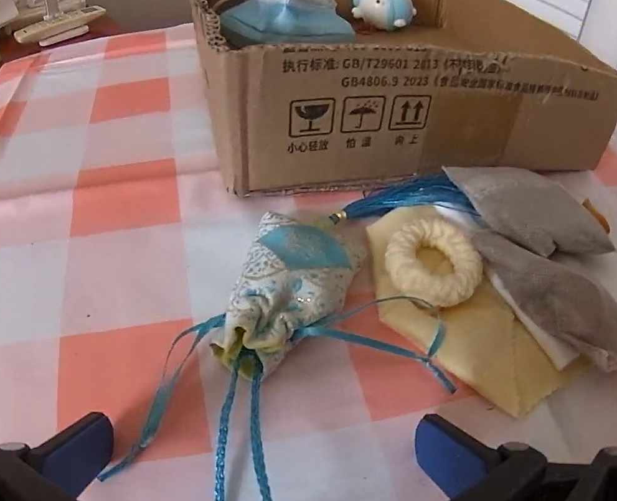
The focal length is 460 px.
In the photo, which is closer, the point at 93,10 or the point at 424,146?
the point at 424,146

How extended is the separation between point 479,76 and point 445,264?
9.6 cm

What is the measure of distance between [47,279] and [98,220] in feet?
0.135

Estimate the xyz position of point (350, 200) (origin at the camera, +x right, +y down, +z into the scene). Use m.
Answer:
(0.021, -0.025, 0.232)

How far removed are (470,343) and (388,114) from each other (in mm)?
108

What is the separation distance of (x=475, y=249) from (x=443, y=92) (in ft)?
0.253

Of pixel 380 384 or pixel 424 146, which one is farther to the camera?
pixel 424 146

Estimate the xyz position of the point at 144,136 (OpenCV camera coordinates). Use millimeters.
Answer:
(-96, -70, 262)

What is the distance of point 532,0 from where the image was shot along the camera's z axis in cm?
45.9

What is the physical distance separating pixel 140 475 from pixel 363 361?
0.089 m

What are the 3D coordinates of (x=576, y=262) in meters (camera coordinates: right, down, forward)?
(0.125, 0.002, 0.191)

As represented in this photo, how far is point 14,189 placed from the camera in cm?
21.9

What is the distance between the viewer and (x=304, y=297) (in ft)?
0.534

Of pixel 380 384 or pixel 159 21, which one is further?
pixel 159 21

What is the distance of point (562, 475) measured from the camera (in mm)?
79

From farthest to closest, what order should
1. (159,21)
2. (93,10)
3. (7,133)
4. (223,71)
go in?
(159,21)
(93,10)
(7,133)
(223,71)

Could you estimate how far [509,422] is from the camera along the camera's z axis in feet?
0.501

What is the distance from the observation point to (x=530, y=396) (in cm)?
15.9

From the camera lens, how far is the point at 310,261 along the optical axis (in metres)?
0.173

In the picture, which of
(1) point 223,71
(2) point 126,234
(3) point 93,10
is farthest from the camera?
(3) point 93,10

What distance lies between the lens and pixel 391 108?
206 mm

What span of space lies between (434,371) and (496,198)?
86 mm

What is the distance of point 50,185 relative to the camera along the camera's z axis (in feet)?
0.733
